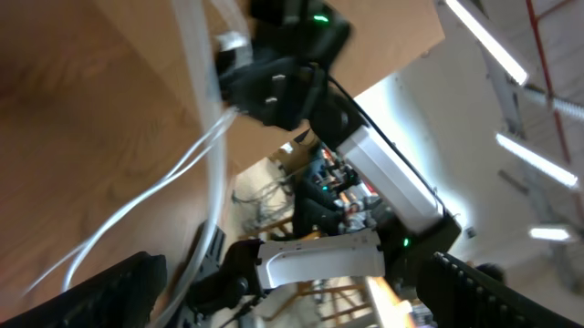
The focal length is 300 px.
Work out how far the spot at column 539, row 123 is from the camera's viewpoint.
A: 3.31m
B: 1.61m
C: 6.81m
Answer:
A
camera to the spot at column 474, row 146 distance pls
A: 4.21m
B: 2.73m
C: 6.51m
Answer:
A
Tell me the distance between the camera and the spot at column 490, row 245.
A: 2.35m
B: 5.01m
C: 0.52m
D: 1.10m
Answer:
B
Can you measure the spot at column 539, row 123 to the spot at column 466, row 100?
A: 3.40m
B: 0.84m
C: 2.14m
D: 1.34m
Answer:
B
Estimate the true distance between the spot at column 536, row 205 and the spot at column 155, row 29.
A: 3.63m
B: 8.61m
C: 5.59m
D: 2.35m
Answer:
C
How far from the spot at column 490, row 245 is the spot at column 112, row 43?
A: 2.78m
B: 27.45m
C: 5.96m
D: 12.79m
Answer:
C
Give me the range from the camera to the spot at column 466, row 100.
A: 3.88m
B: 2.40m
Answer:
A
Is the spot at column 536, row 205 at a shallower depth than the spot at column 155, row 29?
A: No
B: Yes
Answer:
A
